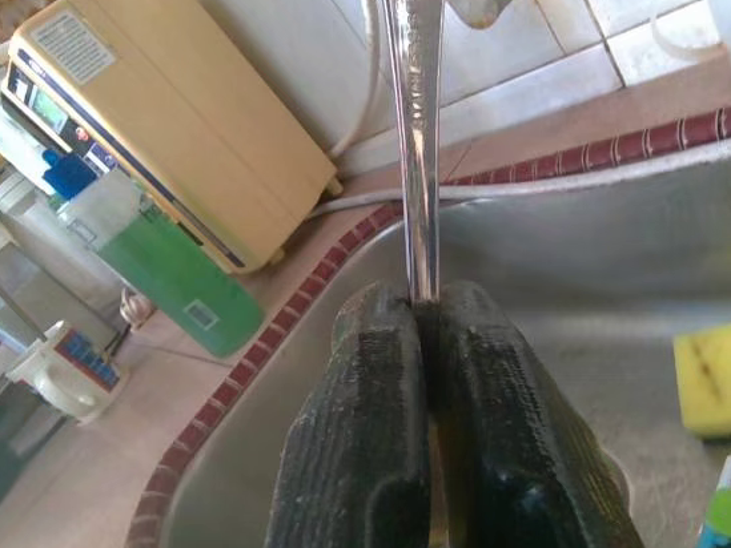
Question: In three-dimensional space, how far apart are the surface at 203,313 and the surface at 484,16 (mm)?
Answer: around 299 mm

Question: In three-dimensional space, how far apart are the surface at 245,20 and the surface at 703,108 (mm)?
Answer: around 414 mm

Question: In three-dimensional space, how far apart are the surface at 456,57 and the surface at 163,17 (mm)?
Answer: around 263 mm

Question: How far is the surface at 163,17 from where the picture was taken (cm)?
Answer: around 47.6 cm

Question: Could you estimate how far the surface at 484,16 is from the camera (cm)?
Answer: around 30.1 cm

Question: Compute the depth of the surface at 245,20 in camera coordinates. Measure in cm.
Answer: around 52.0 cm

